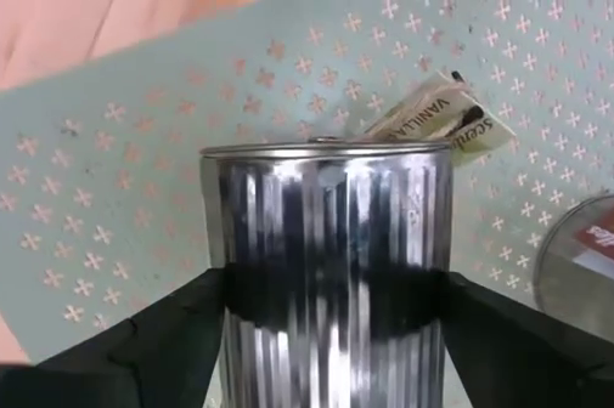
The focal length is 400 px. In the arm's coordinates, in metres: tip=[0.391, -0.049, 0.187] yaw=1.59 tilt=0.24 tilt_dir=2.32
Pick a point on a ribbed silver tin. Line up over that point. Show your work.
Ribbed silver tin: at (330, 267)
Where the gripper would land: (331, 286)
Gap right in the picture ≈ -0.006 m
Gap up in the picture ≈ 0.012 m
Picture right, in the arm's axes = (cos(yaw), sin(yaw)) = (cos(1.59), sin(1.59)) = (-0.019, 1.000)
Picture up, in the arm's axes = (-sin(yaw), cos(yaw)) = (-1.000, -0.019)
Move = gap right × picture right + gap up × picture up = -0.006 × (-0.019, 1.000) + 0.012 × (-1.000, -0.019) = (-0.012, -0.006) m
Target = tip + move = (0.391, -0.049) + (-0.012, -0.006) = (0.379, -0.055) m
Length of the move = √((-0.012)² + (-0.006)²) = 0.013 m
Lined up before the move (within 0.02 m)? 0.013 < 0.02, so yes
